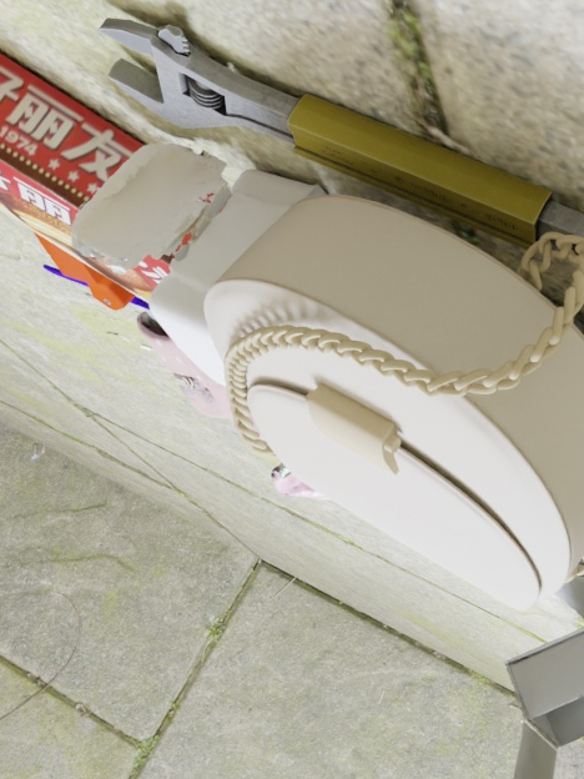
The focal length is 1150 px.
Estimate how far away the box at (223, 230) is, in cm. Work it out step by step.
Endpoints: (313, 185), (212, 378)
Actual span ≈ 12.4 cm
Apparent span = sqrt((313 - 212)^2 + (378 - 185)^2) = 218 px
Depth = focal length * actual span / apparent span = 1150 * 12.4 / 218 = 65.4 cm
